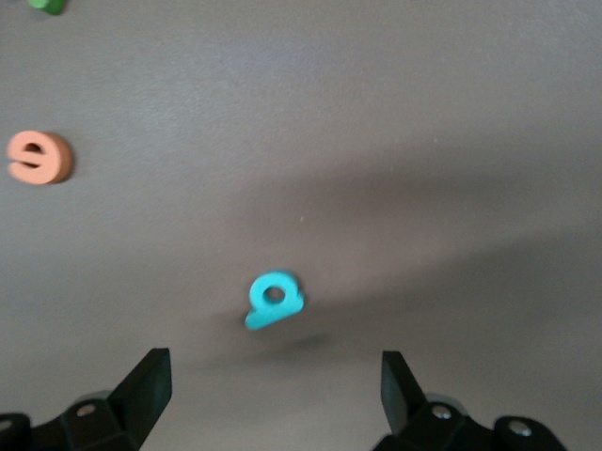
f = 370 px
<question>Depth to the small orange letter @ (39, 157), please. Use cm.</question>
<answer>17.5 centimetres</answer>
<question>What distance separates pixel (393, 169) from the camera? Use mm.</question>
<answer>175 millimetres</answer>
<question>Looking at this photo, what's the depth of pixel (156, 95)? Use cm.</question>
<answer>17.3 centimetres</answer>
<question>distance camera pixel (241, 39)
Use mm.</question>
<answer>166 millimetres</answer>
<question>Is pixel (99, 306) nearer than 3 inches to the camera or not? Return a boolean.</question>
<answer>False</answer>
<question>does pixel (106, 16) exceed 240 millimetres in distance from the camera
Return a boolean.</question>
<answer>False</answer>
